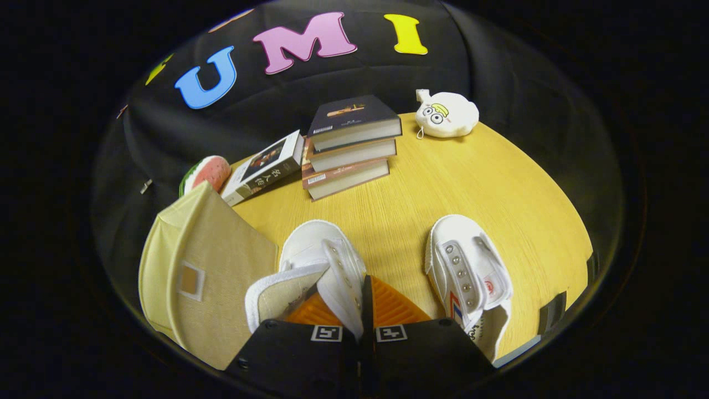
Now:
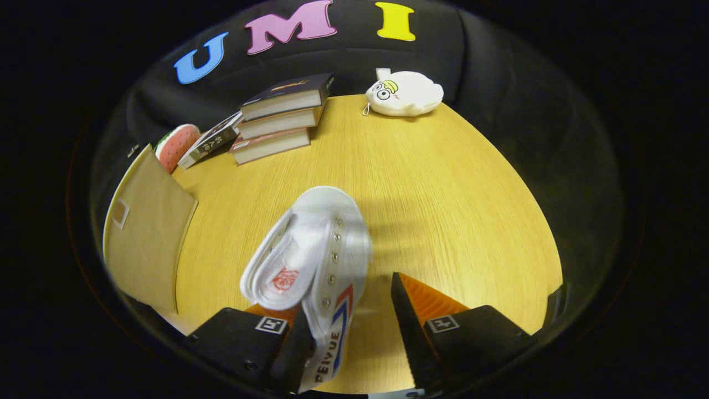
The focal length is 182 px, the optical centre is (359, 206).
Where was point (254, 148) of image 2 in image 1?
[333, 181]
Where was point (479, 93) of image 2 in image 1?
[489, 99]
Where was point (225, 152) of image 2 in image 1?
[283, 186]
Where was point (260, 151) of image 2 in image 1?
[340, 184]
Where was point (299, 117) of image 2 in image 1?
[381, 146]
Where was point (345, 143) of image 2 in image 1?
[423, 169]
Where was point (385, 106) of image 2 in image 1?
[439, 130]
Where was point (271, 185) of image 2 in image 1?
[372, 218]
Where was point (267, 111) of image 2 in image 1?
[344, 142]
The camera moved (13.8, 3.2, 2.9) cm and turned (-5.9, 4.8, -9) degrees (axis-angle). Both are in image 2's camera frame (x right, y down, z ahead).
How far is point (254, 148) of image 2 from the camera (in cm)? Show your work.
Same point in image 1: (333, 181)
Lens distortion: too large to triangulate
Estimated depth ~ 29.4 cm
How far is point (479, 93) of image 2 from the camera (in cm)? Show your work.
Same point in image 1: (489, 99)
Lens distortion: too large to triangulate
Estimated depth ~ 51.9 cm
